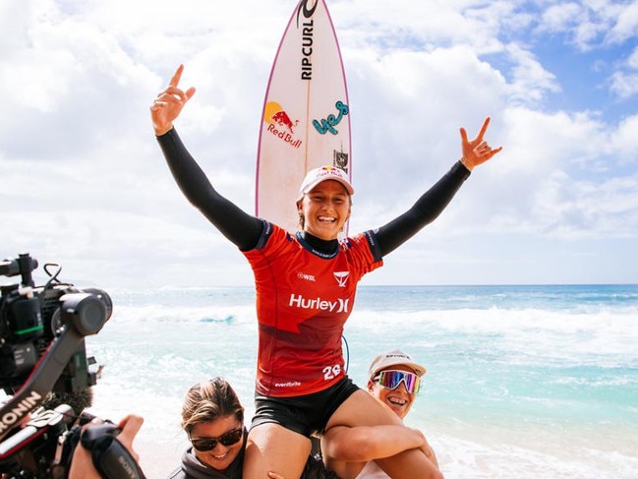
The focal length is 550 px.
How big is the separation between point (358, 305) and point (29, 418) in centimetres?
3293

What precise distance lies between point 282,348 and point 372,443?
23.3 inches

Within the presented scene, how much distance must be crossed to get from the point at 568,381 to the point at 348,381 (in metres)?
8.80

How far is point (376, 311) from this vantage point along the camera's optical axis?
2881 cm

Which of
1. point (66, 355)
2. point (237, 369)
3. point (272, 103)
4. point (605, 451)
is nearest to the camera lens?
point (66, 355)

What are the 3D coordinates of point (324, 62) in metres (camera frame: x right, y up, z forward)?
(0.05, 1.54, 4.80)

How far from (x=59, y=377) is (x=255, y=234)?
1194 mm

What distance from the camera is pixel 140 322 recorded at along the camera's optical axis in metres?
21.9

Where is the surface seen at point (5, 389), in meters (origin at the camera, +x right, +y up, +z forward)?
(-0.85, -0.40, 1.49)

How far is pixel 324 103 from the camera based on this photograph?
4.75 meters

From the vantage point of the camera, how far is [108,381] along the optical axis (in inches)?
371

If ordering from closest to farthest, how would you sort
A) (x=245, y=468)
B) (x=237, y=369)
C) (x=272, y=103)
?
(x=245, y=468) → (x=272, y=103) → (x=237, y=369)

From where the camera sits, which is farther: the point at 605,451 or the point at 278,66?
the point at 605,451

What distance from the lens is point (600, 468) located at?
5447 millimetres

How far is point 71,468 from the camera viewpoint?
1508 mm

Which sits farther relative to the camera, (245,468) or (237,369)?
(237,369)

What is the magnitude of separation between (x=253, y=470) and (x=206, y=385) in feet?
1.37

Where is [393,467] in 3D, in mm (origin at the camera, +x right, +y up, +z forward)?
(347, -1059, 2554)

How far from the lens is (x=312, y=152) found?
4.55m

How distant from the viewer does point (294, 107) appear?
461 cm

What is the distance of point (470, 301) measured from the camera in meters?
36.1

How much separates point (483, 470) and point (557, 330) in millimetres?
15388
